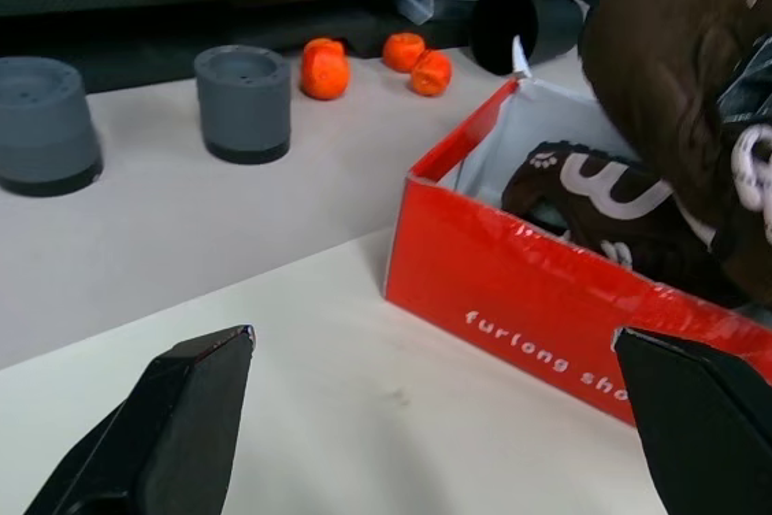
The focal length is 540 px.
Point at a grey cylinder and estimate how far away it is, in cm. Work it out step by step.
Position in the image: (25, 104)
Endpoints: (10, 58), (47, 194)
Apparent span = sqrt((47 - 10)^2 + (194 - 58)^2) = 141 px
Real span ≈ 8.2 cm
Distance = focal length * real span / apparent span = 540 * 8.2 / 141 = 31.4 cm
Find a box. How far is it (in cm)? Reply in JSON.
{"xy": [526, 296], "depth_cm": 25.3}
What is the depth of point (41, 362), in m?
0.25
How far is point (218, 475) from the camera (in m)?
0.08
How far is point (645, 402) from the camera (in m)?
0.09
